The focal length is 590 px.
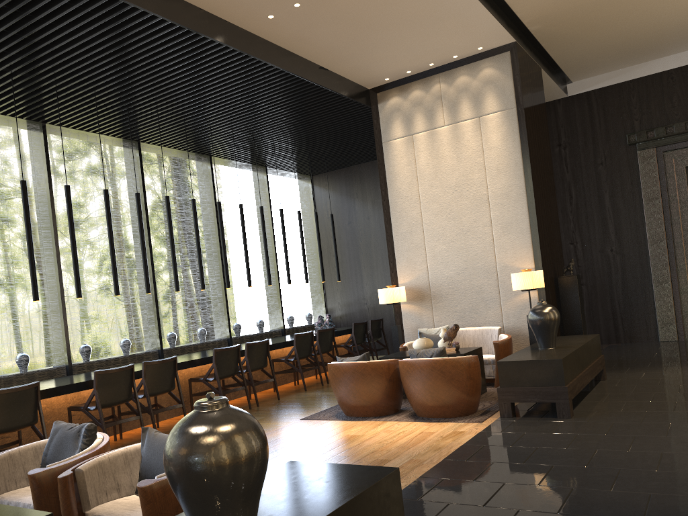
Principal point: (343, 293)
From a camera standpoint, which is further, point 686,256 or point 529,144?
point 686,256

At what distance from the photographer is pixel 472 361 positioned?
5604 mm

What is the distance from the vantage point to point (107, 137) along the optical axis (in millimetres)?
8540

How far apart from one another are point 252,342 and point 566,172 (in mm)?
6091

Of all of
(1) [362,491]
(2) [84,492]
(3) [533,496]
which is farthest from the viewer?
(3) [533,496]

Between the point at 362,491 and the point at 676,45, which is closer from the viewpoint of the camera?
the point at 362,491

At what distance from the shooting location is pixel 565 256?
1010cm

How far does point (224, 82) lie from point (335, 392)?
12.6 feet

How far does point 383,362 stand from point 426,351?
21.1 inches

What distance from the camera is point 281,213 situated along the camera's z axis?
32.2ft

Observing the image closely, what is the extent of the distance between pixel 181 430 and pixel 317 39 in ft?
19.6

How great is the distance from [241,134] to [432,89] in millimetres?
3015

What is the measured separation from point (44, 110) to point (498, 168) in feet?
18.7

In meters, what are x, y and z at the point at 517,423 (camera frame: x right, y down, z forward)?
(1.50, 1.13, 5.13)

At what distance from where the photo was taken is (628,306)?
963cm

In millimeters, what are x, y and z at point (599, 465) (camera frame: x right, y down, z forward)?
(1628, 1100, 3787)

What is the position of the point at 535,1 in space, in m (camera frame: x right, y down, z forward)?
(2.19, -3.35, 6.82)

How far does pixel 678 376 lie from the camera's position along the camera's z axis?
21.0 ft

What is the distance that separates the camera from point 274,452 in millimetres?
5114

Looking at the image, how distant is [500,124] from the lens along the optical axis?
7562 mm

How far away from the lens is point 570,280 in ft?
25.2

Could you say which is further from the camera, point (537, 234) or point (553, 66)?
point (553, 66)

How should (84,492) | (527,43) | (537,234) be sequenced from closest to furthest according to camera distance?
(84,492) → (537,234) → (527,43)
